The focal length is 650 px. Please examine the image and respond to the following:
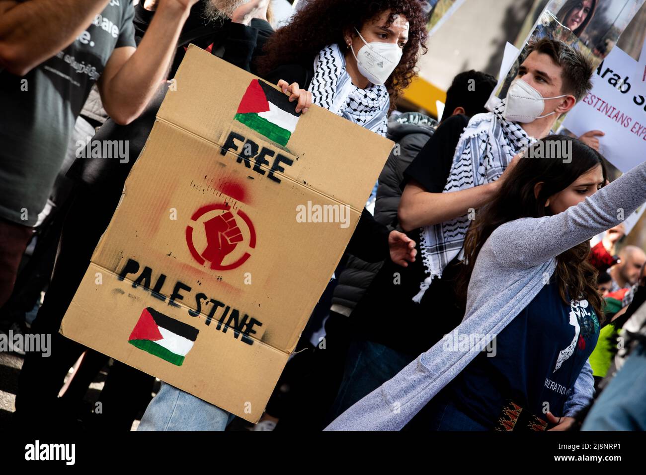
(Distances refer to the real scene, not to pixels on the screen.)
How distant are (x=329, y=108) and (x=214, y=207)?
601 mm

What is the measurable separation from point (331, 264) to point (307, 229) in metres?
0.12

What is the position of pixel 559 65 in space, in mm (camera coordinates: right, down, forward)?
(924, -674, 2551)

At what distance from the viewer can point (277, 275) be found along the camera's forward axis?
5.90ft

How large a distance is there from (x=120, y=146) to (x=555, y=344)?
1.51 m

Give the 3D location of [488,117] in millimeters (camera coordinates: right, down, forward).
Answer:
(641, -465, 2523)

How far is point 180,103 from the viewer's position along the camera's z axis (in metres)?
1.73

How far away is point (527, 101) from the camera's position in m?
2.51

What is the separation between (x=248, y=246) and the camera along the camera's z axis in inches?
70.1

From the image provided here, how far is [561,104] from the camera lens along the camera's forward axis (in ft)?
8.52

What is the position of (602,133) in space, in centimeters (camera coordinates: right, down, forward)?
(128, -48, 299)

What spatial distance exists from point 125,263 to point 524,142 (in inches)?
61.1

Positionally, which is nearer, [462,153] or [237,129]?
[237,129]

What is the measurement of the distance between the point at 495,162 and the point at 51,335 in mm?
1679

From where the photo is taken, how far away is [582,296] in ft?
7.16

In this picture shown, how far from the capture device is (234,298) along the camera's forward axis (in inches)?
70.5

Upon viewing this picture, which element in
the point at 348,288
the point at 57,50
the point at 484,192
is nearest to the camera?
the point at 57,50

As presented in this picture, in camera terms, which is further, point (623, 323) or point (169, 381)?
point (623, 323)

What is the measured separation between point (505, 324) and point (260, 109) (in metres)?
0.95

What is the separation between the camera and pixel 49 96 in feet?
5.31

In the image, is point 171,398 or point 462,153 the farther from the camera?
point 462,153

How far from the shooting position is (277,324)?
71.2 inches

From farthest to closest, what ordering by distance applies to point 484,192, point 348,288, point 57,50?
point 348,288 → point 484,192 → point 57,50
